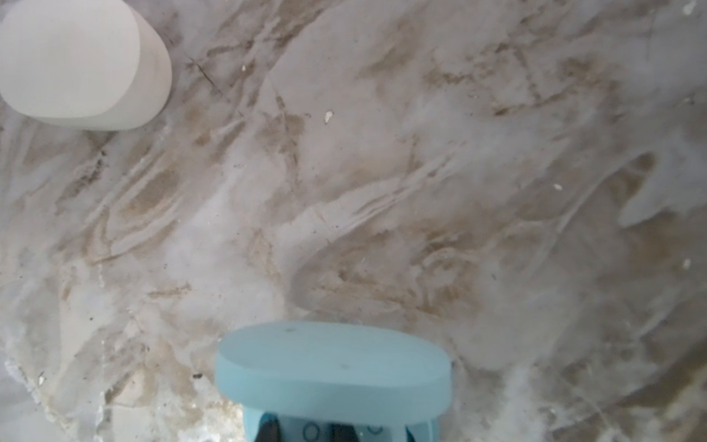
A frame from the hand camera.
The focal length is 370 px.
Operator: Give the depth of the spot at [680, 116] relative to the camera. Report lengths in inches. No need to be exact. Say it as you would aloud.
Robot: Five inches
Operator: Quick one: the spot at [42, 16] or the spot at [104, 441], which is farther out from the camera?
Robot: The spot at [104, 441]
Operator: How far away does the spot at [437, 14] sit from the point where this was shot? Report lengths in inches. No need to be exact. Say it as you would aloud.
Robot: Five inches
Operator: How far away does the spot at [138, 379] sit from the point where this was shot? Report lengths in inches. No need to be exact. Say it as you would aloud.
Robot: Five inches
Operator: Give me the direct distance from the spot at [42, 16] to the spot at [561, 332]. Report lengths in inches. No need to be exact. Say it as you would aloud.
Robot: Eight inches
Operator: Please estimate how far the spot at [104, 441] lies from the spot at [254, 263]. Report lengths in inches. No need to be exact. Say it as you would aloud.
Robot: Four inches
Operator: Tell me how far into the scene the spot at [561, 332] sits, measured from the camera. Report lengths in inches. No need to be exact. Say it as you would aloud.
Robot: Five inches
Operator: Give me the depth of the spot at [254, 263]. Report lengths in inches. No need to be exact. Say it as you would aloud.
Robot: Five inches
